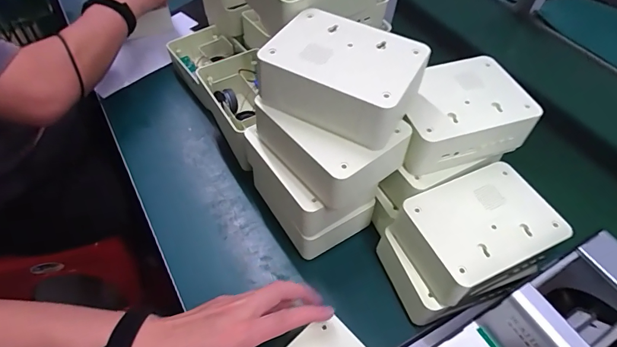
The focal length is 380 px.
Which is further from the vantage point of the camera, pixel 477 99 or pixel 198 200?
pixel 198 200

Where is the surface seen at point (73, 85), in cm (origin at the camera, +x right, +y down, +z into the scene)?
(-29.8, -11.2, 47.3)

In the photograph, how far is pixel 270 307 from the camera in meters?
0.362

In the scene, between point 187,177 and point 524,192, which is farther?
point 187,177

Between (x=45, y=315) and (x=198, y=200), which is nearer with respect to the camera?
(x=45, y=315)

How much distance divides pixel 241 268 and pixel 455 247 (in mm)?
243

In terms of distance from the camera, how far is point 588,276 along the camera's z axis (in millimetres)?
345

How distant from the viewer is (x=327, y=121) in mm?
369

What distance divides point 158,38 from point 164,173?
31.7 centimetres

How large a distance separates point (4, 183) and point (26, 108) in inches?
10.11

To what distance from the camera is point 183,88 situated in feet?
2.077

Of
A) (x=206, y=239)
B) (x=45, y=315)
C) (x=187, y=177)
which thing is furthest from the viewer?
(x=187, y=177)

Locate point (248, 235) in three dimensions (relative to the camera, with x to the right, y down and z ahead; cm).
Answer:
(-7.7, 7.9, 48.8)

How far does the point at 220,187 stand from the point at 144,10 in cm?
38.8

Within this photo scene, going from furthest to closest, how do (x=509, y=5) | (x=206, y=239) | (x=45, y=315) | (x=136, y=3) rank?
1. (x=509, y=5)
2. (x=136, y=3)
3. (x=206, y=239)
4. (x=45, y=315)

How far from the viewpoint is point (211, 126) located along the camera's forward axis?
60.0cm

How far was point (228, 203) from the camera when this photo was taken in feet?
1.681

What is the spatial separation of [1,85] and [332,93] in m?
0.380

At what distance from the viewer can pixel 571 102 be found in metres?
0.777

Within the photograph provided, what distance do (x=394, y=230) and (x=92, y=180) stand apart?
0.545 metres

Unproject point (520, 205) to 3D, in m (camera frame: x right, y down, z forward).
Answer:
(0.216, 0.033, 0.395)

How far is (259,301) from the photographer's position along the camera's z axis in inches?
14.14

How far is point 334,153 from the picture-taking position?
0.357 metres
